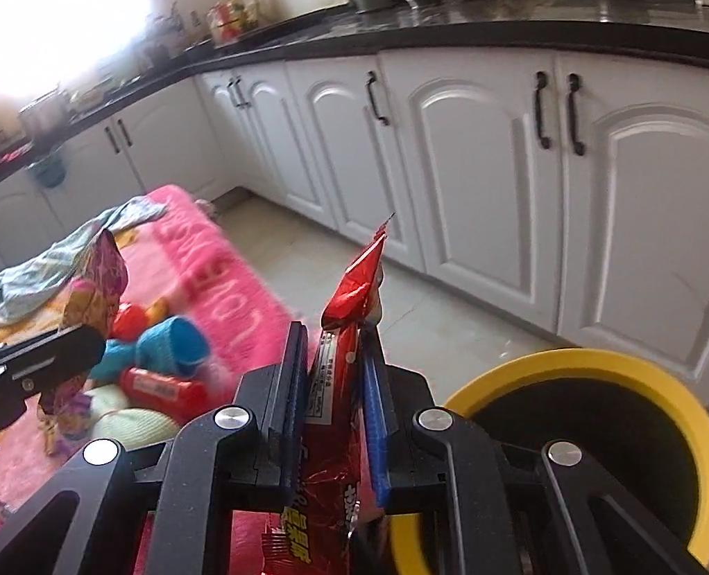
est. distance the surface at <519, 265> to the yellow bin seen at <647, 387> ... 1.8 ft.
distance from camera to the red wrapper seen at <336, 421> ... 0.3 ft.
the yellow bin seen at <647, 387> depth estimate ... 1.0 ft.
